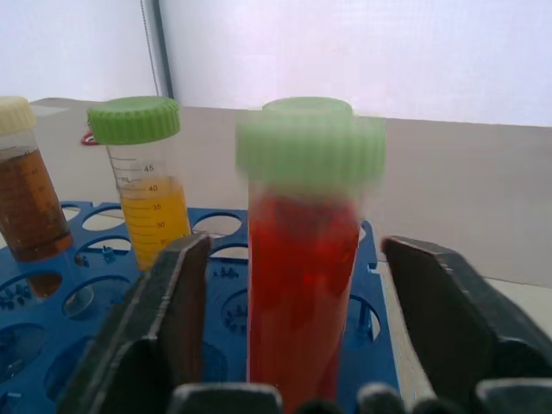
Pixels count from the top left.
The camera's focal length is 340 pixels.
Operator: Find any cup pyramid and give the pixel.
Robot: Can't see any cup pyramid
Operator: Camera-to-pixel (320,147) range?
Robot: About 2.6 in
